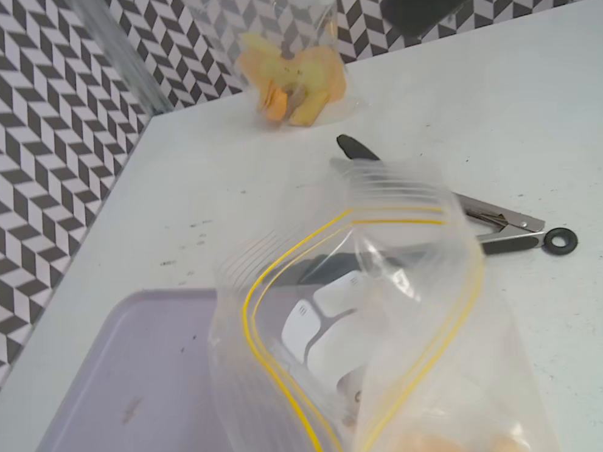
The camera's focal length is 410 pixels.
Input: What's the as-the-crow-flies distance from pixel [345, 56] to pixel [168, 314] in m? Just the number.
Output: 0.437
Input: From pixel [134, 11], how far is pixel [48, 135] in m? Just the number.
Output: 0.231
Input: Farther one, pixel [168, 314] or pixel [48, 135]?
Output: pixel [48, 135]
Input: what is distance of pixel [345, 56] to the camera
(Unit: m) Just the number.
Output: 0.631
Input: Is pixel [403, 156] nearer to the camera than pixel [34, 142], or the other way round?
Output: pixel [403, 156]
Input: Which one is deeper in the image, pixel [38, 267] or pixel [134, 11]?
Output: pixel [134, 11]
